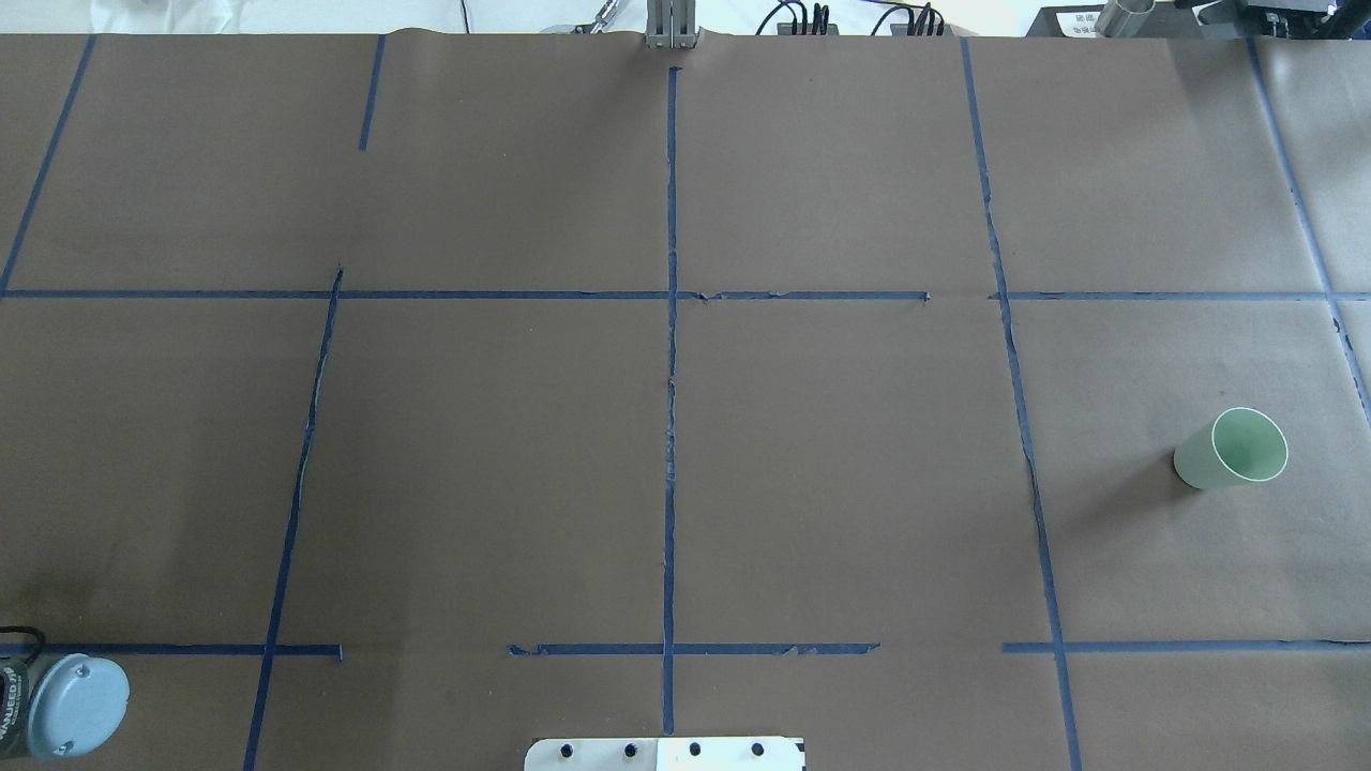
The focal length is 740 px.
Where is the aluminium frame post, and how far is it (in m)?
(671, 24), 0.990 m
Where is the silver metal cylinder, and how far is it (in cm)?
(1117, 18), 107.7 cm
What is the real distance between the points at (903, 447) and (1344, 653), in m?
0.48
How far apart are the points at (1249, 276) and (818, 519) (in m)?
0.62
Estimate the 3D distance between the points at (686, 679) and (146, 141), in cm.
96.6
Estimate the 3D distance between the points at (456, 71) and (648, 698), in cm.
84.0
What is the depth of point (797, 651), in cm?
75.8
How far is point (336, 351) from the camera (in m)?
0.86
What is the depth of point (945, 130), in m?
0.99
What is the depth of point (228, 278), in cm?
89.8
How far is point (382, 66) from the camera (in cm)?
101.6
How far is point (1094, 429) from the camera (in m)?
0.84
